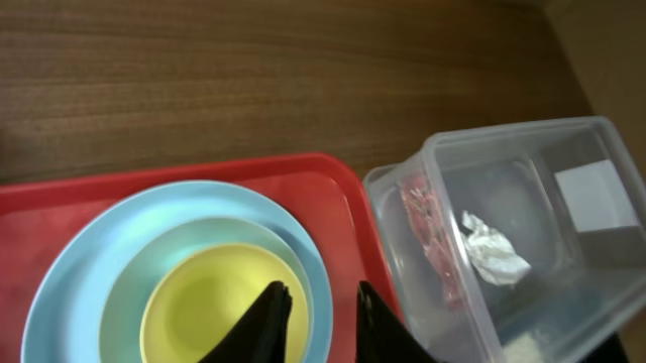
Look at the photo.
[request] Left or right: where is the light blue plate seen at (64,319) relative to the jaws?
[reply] left
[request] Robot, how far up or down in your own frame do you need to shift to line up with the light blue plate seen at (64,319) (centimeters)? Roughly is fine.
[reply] 8 down
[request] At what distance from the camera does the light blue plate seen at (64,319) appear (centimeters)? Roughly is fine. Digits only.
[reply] 19
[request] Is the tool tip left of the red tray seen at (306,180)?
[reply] Nope
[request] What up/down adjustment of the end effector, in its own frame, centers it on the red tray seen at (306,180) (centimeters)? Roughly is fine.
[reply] 6 down
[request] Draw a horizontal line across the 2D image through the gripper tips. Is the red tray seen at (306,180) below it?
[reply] Nope
